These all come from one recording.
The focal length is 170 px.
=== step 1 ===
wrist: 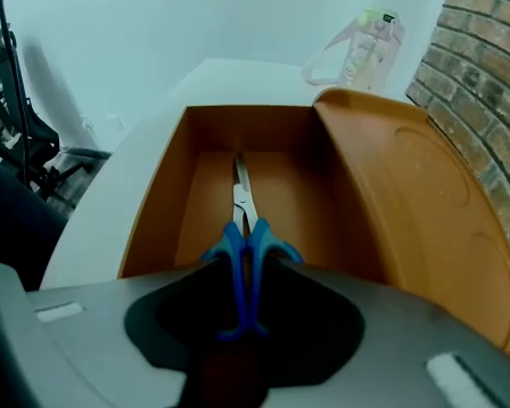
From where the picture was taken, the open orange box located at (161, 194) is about 9.9 cm away.
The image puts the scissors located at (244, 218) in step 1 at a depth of 13.5 cm.
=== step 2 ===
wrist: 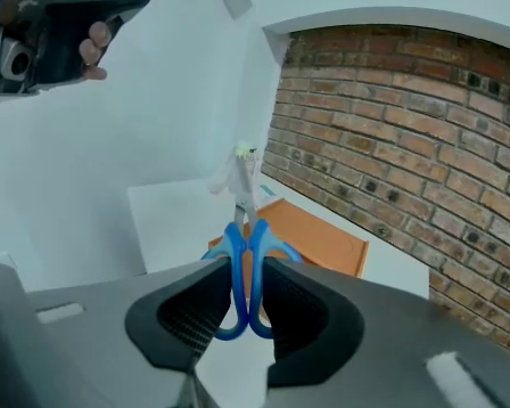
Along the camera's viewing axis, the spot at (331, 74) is 49.5 cm out.
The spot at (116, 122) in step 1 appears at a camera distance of 70.3 cm.
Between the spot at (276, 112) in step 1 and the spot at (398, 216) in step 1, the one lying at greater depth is the spot at (276, 112) in step 1.
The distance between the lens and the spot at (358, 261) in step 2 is 31.4 cm.
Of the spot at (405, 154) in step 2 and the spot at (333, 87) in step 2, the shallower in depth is the spot at (405, 154) in step 2.
